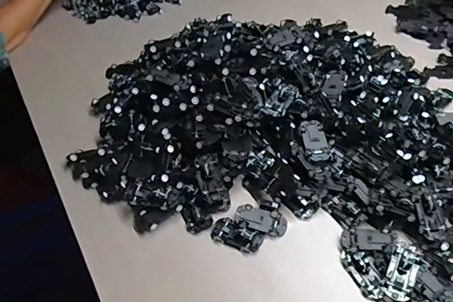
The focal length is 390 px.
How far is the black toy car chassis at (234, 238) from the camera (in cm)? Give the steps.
Endpoints: (213, 225), (261, 245)
Physical size ~ 6.3 cm
Size in the image = sqrt((261 - 213)**2 + (245 - 225)**2) = 52 px
Distance from the camera = focal length * physical size / size in the image = 390 * 6.3 / 52 = 47.2 cm
